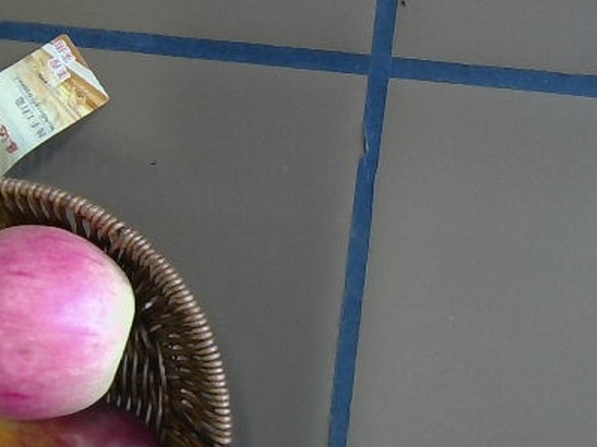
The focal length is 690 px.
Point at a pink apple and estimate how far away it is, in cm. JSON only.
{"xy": [41, 305], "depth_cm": 27.9}
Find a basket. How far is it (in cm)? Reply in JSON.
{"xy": [171, 380], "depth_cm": 35.2}
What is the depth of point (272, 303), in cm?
35.4
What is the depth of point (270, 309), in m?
0.354
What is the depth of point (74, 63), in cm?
35.6
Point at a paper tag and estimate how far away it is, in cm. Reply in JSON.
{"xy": [24, 105], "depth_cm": 35.2}
